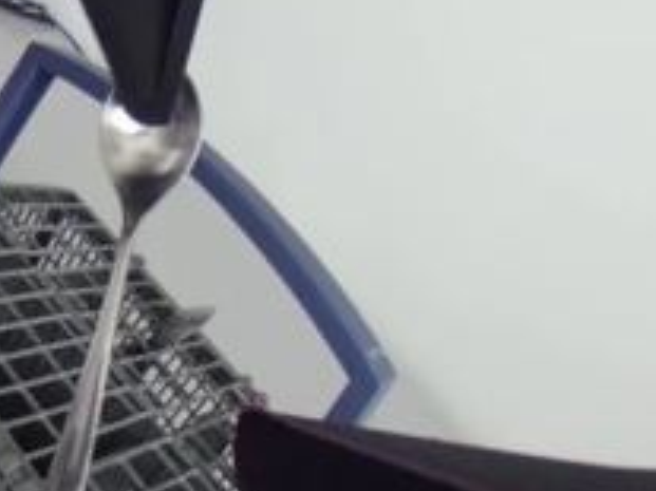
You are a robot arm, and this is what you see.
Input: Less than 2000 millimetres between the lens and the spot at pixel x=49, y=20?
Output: yep
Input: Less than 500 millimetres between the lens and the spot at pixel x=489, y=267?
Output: nope
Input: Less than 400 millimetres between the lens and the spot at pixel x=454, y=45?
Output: nope
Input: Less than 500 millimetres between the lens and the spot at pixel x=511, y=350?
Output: nope
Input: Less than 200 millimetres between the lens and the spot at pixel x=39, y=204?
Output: nope
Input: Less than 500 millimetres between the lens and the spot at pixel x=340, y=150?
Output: nope
